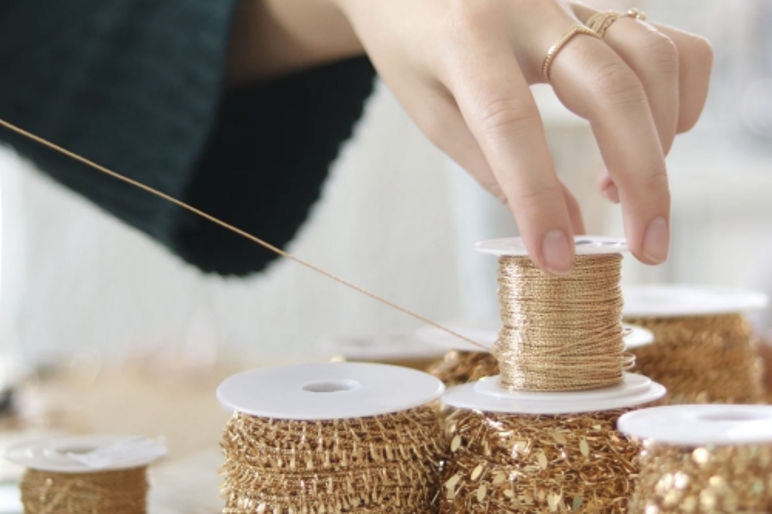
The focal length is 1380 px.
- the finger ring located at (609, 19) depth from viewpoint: 42 cm.
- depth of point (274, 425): 37 cm.
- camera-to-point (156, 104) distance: 56 cm.
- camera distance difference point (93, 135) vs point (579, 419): 20 cm.
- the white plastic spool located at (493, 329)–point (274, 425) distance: 12 cm.
